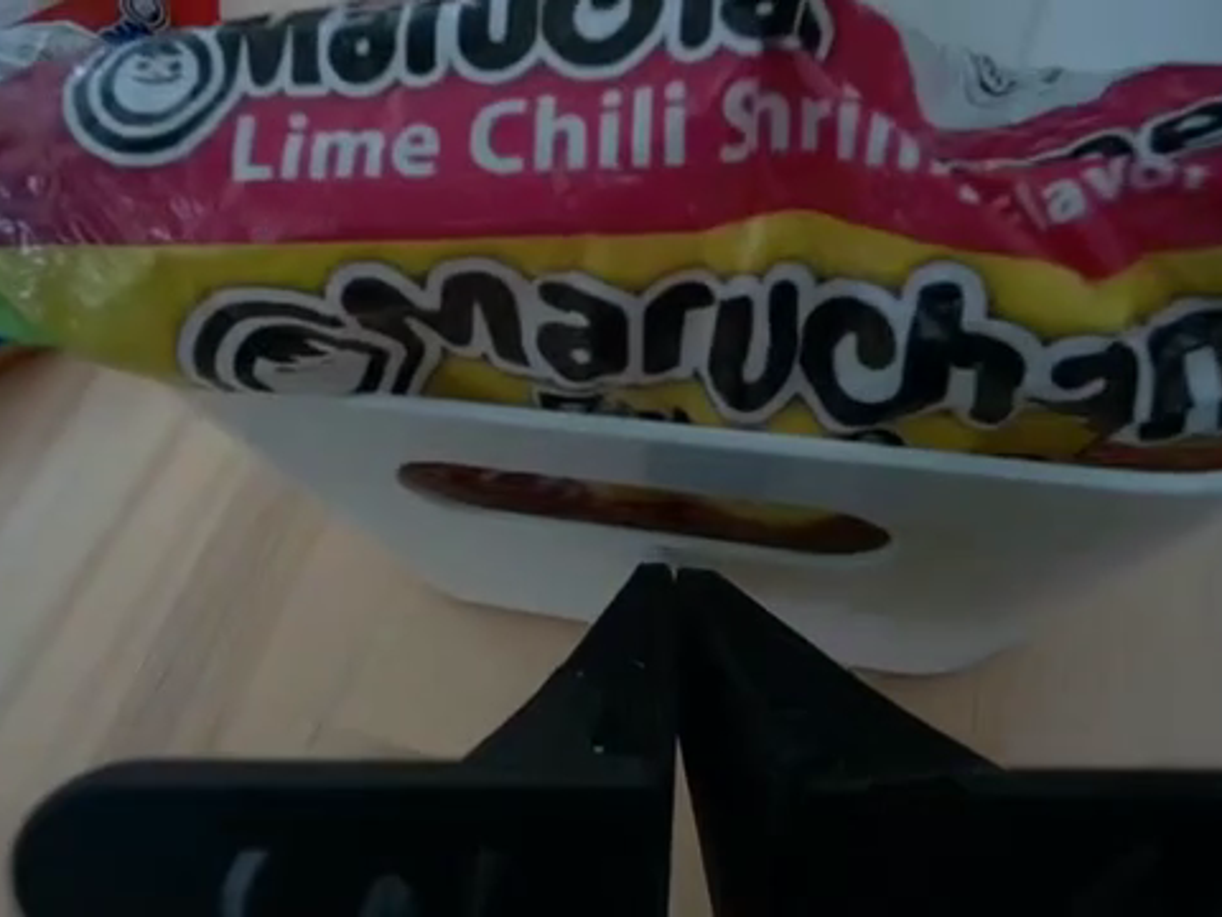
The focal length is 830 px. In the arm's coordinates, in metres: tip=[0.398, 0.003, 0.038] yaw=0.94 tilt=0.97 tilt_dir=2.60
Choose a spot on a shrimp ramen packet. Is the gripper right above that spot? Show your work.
Shrimp ramen packet: at (686, 212)
Going straight down, the gripper lands at: (686, 610)
Error right in the image ≈ 0.005 m
Error up in the image ≈ 0.009 m
Image right, in the arm's axes = (cos(yaw), sin(yaw)) = (cos(0.94), sin(0.94)) = (0.590, 0.808)
Image up, in the arm's axes = (-sin(yaw), cos(yaw)) = (-0.808, 0.590)
Move = error right * image right + error up * image up = 0.005 * (0.590, 0.808) + 0.009 * (-0.808, 0.590) = (-0.004, 0.009) m
Goal = tip + move = (0.398, 0.003) + (-0.004, 0.009) = (0.394, 0.012) m
Length of the move = sqrt((-0.004)^2 + 0.009^2) = 0.010 m
Lined up (within 0.02 m)? 0.010 < 0.02, so yes
